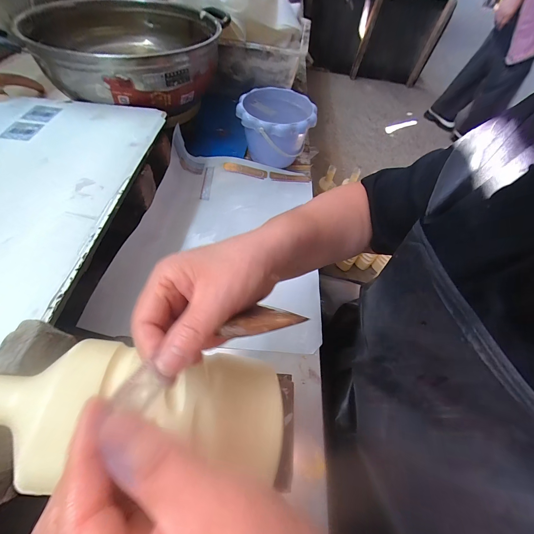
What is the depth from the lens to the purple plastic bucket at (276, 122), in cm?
55.6
